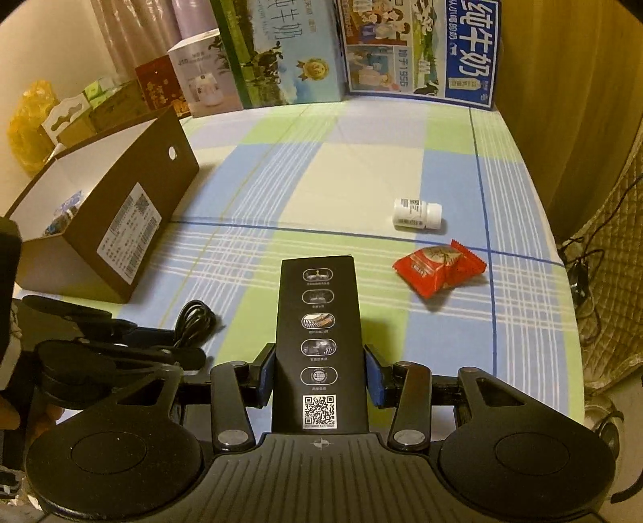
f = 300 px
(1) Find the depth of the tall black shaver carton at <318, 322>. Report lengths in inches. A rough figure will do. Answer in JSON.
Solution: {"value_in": 5}
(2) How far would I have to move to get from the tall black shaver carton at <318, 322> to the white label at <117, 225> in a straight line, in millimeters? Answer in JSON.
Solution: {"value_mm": 258}
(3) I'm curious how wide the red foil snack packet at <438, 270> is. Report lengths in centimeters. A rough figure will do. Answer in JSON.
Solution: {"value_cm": 4}
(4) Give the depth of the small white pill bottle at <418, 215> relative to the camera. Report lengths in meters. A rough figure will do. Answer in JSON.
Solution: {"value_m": 0.27}
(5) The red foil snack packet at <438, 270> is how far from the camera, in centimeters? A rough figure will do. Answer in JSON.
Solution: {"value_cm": 22}
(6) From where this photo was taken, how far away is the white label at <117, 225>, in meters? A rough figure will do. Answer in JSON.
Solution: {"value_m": 0.26}
